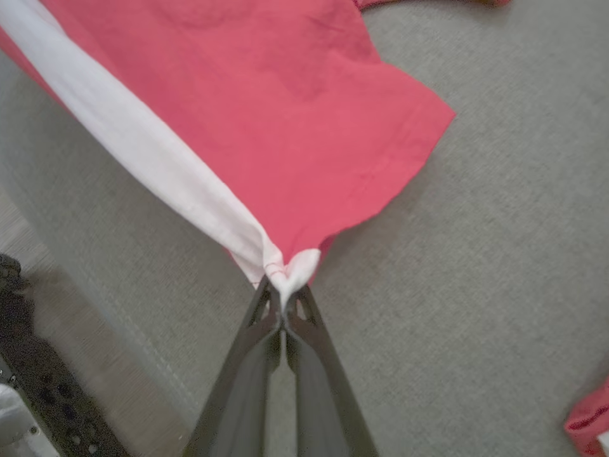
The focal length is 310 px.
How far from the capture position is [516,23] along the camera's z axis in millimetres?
208

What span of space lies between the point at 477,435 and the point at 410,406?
36mm

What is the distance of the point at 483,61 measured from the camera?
7.72 inches

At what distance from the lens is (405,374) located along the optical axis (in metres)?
0.15

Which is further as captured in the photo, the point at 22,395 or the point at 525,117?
the point at 22,395

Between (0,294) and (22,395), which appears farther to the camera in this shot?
(0,294)

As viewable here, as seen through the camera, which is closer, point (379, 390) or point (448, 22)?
point (379, 390)

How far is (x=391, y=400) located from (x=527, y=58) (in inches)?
8.41

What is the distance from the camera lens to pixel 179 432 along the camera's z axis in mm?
452

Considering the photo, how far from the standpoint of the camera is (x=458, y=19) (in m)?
0.20

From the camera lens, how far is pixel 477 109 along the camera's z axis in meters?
0.19

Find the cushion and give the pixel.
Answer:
(539, 159)

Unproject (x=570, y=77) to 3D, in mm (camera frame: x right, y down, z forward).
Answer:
(159, -90, 200)

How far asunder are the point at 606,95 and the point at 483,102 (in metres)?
0.08

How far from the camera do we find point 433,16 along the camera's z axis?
203 mm

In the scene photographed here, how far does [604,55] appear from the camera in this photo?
0.21 metres

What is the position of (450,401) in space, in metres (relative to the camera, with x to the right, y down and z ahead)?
(0.072, 0.086, 0.153)

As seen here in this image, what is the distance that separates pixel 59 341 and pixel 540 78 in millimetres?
688
